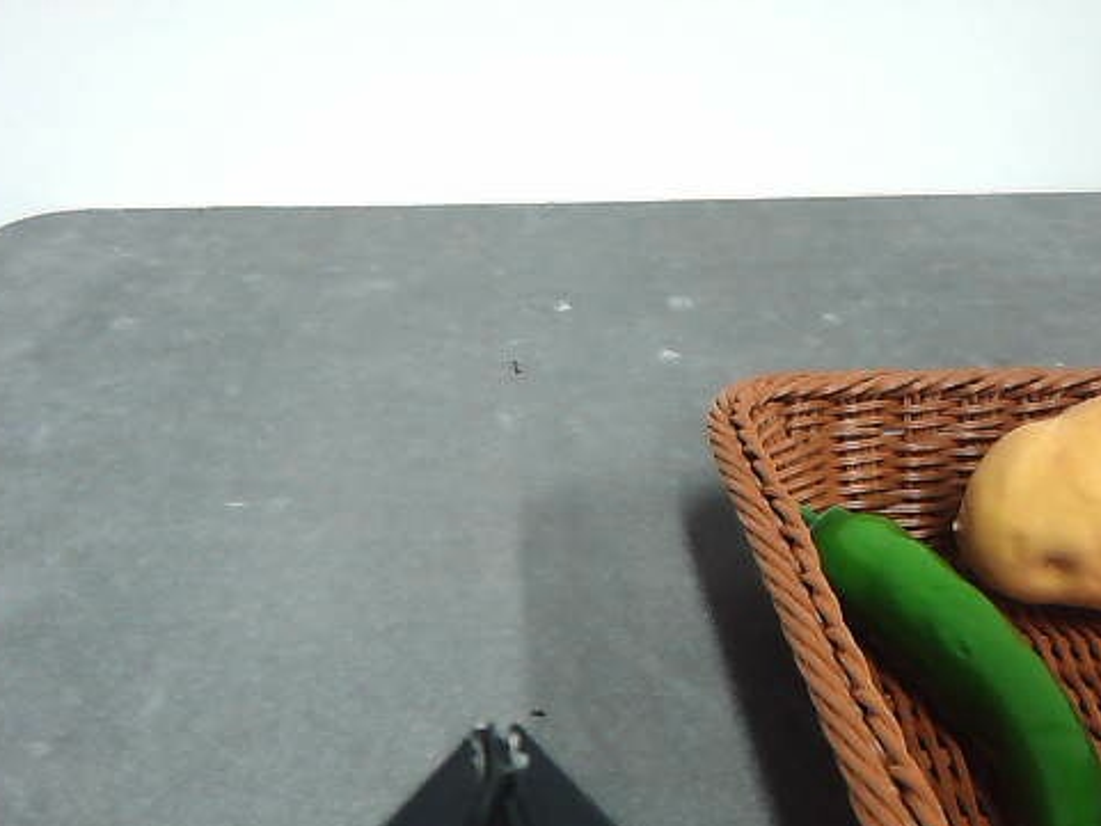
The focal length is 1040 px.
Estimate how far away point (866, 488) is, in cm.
35.6
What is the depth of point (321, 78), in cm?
66.1
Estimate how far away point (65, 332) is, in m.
0.538
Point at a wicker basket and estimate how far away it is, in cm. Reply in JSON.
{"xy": [889, 445], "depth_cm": 35.2}
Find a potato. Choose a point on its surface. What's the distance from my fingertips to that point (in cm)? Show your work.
Where the fingertips would meet: at (497, 760), depth ≈ 13.3 cm
Potato: at (1088, 504), depth ≈ 29.0 cm
Forward = object depth - fingertip depth = 29.0 - 13.3 = 15.7 cm
Right of the fingertips ≈ 16.4 cm
Down from the fingertips ≈ -4.0 cm
Distance = √(forward² + right² + down²) = √(15.7² + 16.4² + (-4.0)²) = 23.1 cm
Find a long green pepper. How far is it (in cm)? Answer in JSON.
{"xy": [935, 628], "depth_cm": 27.4}
